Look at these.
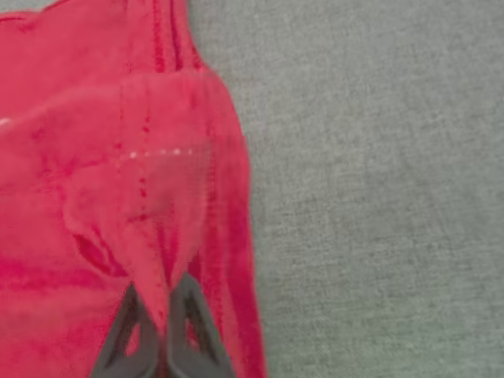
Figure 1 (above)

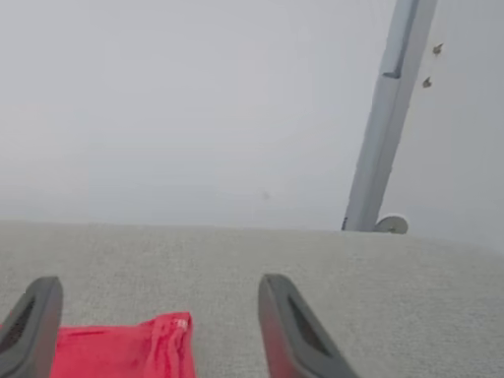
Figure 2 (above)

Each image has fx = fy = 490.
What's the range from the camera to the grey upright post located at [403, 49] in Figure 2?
The grey upright post located at [403, 49] in Figure 2 sits about 58.0 centimetres away.
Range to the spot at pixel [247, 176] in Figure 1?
That's 17.2 centimetres.
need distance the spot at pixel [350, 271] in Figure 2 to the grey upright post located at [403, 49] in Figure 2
My estimate is 29.5 centimetres.
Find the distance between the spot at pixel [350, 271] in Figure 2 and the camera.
Maybe 40.1 centimetres.
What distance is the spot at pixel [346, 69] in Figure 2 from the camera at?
Looks like 57.4 centimetres.
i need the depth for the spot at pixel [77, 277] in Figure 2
I'd estimate 34.1 centimetres.
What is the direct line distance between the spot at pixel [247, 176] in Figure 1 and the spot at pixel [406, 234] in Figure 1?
The distance is about 5.3 centimetres.
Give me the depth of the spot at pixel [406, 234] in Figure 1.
Approximately 15.7 centimetres.
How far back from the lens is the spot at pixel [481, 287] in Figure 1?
Roughly 14.7 centimetres.
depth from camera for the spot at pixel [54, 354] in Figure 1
That's 13.7 centimetres.
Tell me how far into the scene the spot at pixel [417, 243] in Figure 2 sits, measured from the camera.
Somewhere near 45.9 centimetres.
